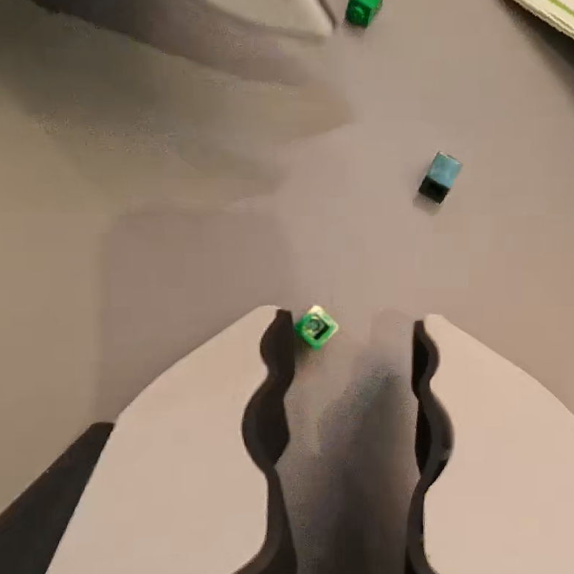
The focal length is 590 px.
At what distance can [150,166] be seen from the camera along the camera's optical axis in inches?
6.68

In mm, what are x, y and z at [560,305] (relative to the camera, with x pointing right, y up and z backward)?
(80, -6, -164)

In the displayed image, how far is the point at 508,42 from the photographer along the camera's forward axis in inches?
7.88

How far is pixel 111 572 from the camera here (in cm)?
6.9

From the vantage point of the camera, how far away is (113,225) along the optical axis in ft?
0.531

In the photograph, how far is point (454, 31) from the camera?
0.654ft

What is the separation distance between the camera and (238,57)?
0.612 ft

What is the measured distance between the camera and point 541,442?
8.4cm

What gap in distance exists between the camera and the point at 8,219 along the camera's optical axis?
16.0 cm

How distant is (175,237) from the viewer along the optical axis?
16.2 centimetres
